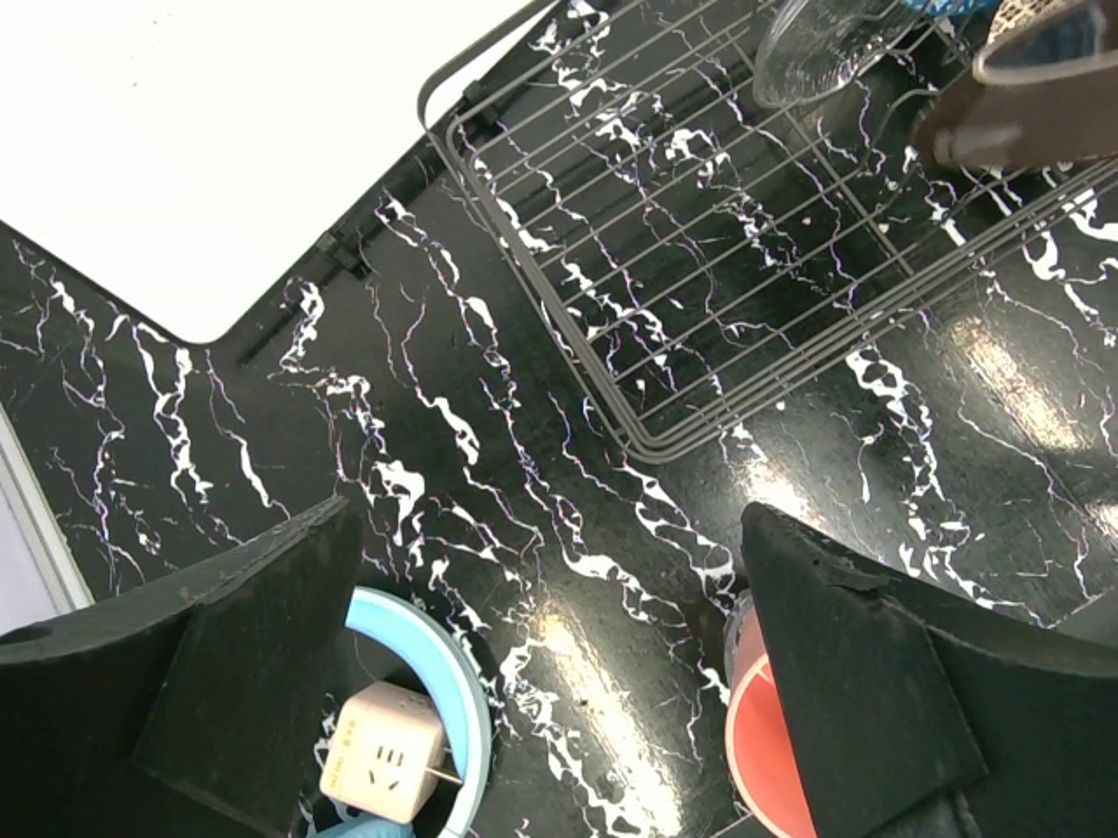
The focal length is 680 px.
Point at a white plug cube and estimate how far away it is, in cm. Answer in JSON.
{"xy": [390, 737], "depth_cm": 38.5}
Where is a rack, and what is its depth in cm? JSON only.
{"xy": [708, 245], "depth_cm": 45.7}
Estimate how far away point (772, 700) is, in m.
0.264
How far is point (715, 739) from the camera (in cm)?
41.6
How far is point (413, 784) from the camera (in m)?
0.379
